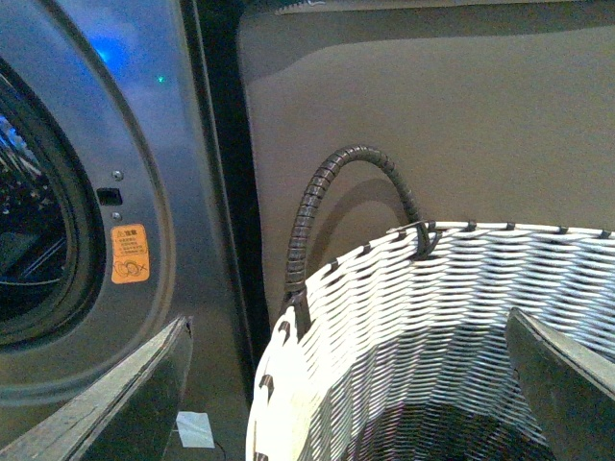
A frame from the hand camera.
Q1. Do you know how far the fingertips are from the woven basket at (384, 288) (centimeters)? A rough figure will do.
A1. It measures 23 centimeters.

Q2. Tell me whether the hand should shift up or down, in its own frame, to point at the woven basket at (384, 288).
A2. Shift down.

